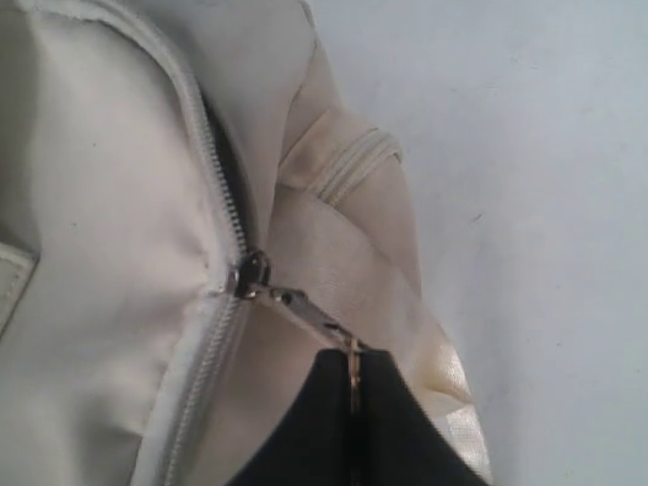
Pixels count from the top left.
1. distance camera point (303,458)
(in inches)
3.1in
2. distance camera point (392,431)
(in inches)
3.4in
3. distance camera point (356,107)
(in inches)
14.3in
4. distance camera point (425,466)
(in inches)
3.0in
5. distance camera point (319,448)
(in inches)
3.2in
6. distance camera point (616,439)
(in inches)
10.8in
